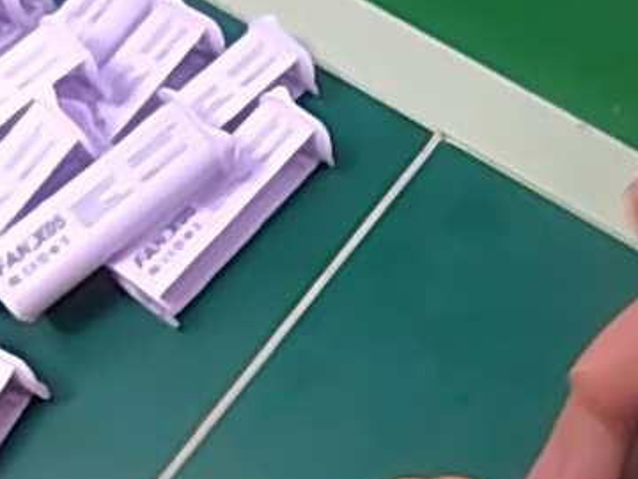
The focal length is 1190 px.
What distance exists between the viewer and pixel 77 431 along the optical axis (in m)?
0.470

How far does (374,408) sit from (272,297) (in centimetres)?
6.3

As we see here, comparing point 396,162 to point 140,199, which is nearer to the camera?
point 140,199

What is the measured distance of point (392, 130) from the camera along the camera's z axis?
1.715 ft

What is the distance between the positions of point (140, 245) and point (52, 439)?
0.259 feet

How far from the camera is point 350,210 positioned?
50.6 cm

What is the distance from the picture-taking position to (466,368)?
18.56 inches

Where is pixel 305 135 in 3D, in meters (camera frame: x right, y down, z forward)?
(-0.005, -0.043, 0.495)

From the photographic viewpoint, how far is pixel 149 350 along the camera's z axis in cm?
48.5

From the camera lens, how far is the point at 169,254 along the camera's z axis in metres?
0.477

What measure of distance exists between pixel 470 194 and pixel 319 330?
0.086 metres

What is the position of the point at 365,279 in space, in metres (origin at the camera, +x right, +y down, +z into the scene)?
(0.020, 0.016, 0.491)

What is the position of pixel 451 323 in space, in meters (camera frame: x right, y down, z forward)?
(0.054, 0.034, 0.480)

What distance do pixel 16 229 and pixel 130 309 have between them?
5.7 centimetres

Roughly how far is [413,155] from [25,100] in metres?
0.159

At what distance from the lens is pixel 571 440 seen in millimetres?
172

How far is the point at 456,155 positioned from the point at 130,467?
7.27 inches

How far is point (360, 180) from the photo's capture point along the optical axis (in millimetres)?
511

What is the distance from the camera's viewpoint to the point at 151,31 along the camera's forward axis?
1.716ft
